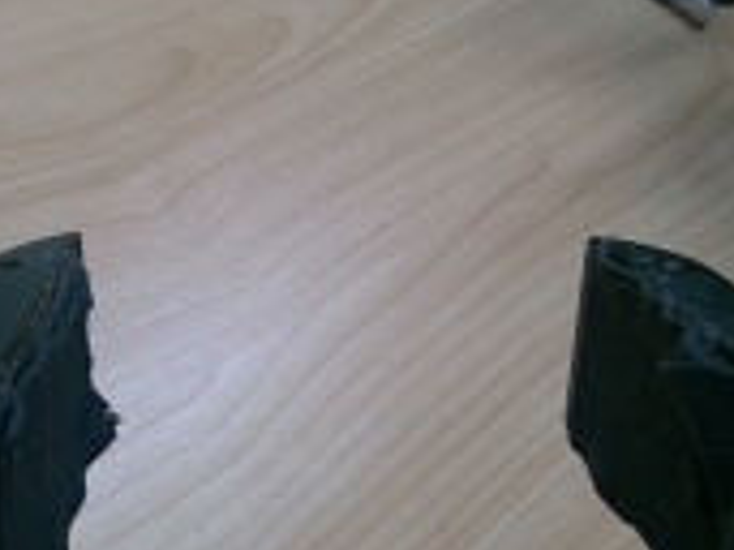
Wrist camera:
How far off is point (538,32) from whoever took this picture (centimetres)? 38.2cm
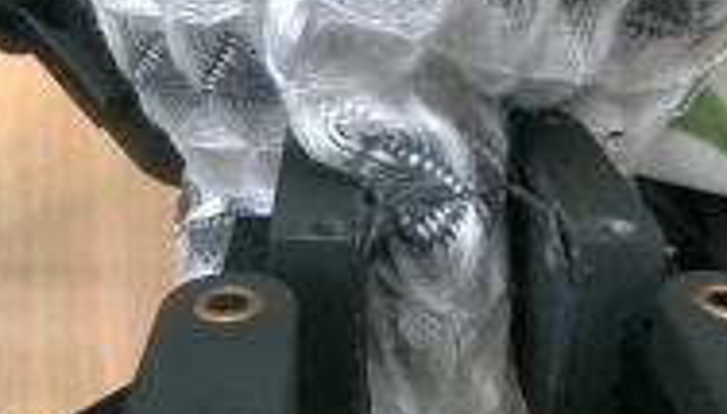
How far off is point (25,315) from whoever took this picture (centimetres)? 37.6cm
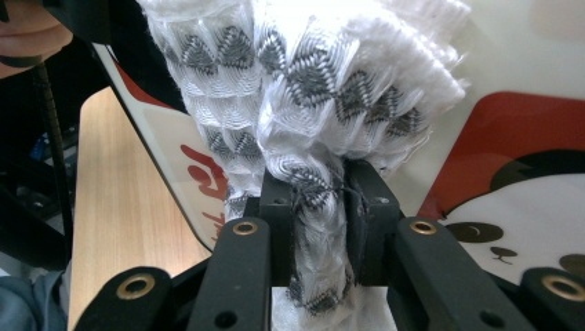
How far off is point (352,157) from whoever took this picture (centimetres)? 8.7cm
